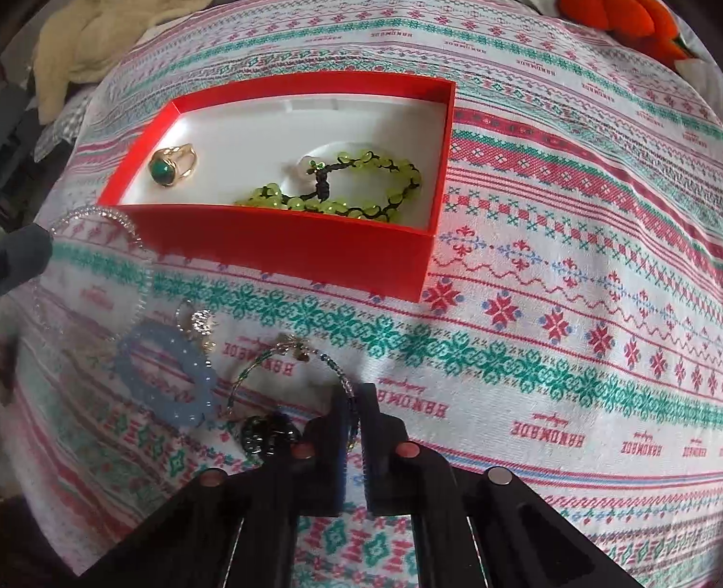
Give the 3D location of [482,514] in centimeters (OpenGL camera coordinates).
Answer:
(3.2, -5.5, -5.5)

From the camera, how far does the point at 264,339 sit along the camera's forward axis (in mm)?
134

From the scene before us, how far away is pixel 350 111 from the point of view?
129 mm

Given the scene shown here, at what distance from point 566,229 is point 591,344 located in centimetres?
6.4

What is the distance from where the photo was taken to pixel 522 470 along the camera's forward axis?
9.9 cm

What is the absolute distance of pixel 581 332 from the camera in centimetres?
11.5

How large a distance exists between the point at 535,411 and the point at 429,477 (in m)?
0.075

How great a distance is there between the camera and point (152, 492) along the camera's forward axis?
0.337 feet

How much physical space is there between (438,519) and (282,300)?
114mm

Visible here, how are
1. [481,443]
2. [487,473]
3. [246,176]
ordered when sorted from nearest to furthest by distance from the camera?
[487,473] → [481,443] → [246,176]

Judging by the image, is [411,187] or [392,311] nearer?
[411,187]

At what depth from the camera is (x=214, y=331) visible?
138 millimetres

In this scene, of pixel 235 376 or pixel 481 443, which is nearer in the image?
pixel 481 443

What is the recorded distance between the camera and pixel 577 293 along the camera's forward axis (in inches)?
4.80

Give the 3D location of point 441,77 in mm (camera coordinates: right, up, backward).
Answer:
(59, 161, -170)

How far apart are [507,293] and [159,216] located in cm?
16.4

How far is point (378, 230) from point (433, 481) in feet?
0.230

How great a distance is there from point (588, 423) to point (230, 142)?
0.233m

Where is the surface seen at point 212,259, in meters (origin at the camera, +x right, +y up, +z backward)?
(-0.083, 0.021, -0.149)

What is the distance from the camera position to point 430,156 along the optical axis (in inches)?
4.31

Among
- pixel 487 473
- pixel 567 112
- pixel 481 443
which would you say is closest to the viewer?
pixel 487 473

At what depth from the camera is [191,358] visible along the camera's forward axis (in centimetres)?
13.5

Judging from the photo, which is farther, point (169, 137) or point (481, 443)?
point (169, 137)
